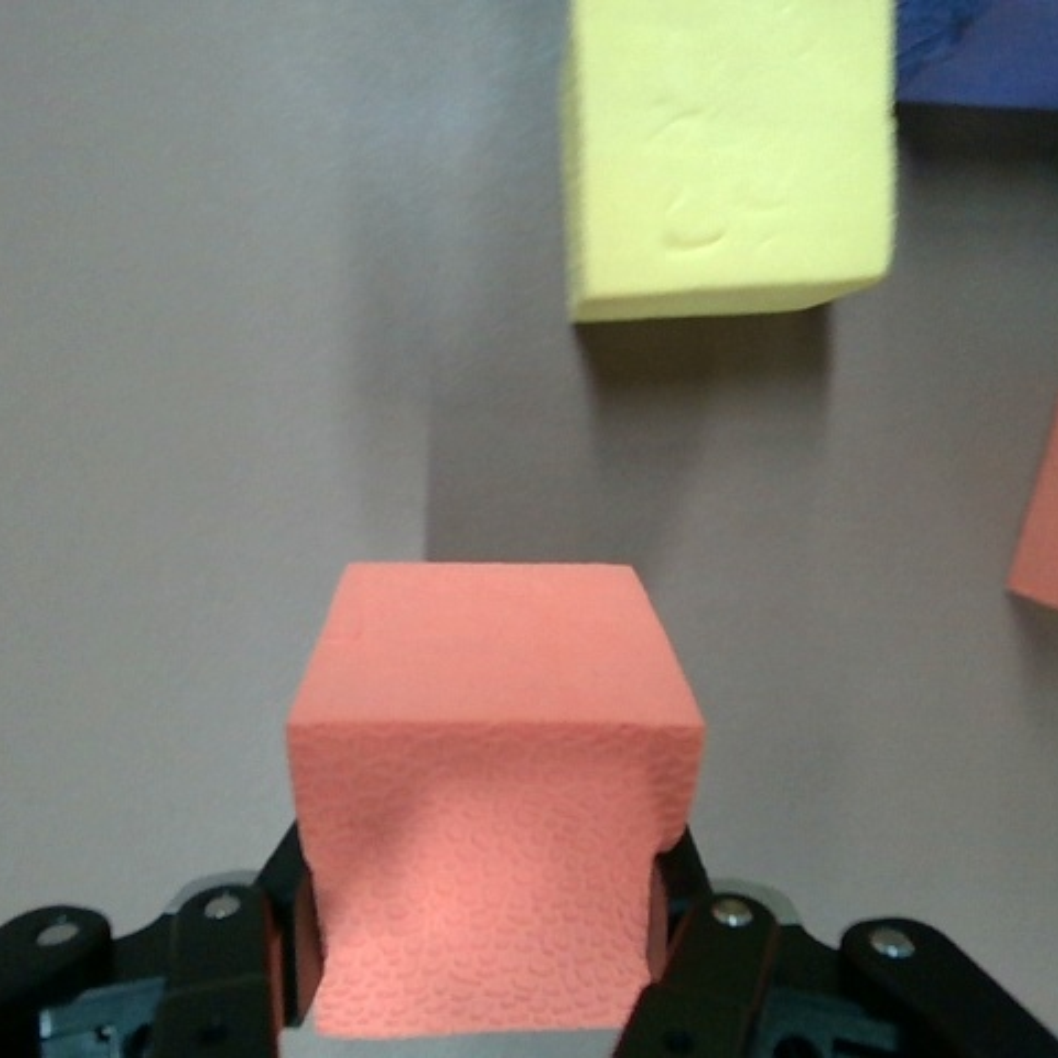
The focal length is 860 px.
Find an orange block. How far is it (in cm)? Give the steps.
Location: (494, 726)
Edges: (296, 801), (688, 801)
Size in the image = 688 - 296 = 392 px
Physical size: about 5.7 cm
Distance = focal length * physical size / size in the image = 860 * 5.7 / 392 = 12.5 cm
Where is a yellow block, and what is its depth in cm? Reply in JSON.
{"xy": [726, 122], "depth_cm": 16.7}
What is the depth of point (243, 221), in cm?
22.4
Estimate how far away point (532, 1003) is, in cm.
13.6
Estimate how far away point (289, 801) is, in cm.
25.0
